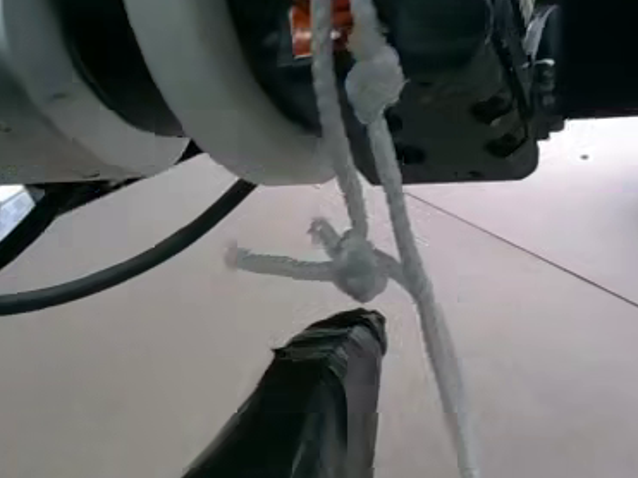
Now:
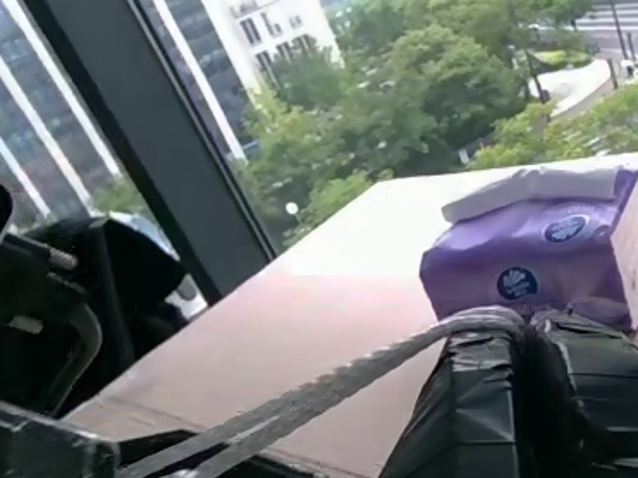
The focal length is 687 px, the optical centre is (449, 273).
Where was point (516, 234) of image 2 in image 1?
out of view
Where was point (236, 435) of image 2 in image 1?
moved
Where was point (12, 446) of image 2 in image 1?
on the gripper
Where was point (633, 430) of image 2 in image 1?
on the gripper
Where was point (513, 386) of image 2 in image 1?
on the gripper
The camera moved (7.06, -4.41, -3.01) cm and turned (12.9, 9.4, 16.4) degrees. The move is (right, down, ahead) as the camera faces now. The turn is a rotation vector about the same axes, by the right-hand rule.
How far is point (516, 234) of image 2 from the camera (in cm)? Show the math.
In image 1: out of view, so can't triangulate
Estimated depth ≈ 36.6 cm
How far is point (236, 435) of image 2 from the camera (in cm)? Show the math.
In image 1: it moved, so can't triangulate
Estimated depth ≈ 8.4 cm
